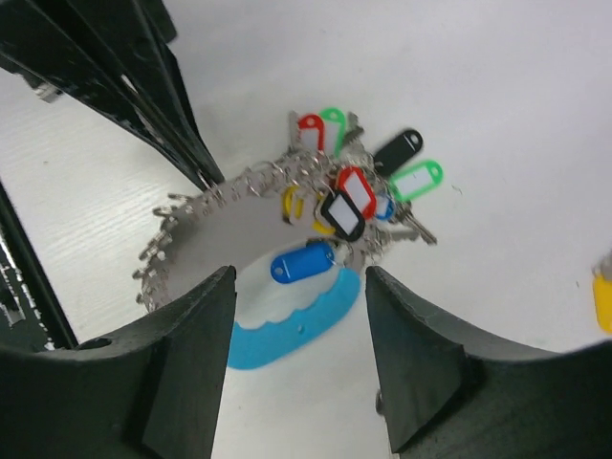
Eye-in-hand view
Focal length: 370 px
### Horizontally speaking, is the green-tagged key seen at (415, 181) between the blue clip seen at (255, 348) and the right edge of the image?
Yes.

### When swapping the blue clip and the green-tagged key seen at (415, 181), which object travels toward the right of the frame: the green-tagged key seen at (415, 181) or the blue clip?
The blue clip.

### If y grows downward from the top of the photo, does the green-tagged key seen at (415, 181) have a bigger y than the blue clip?
No.

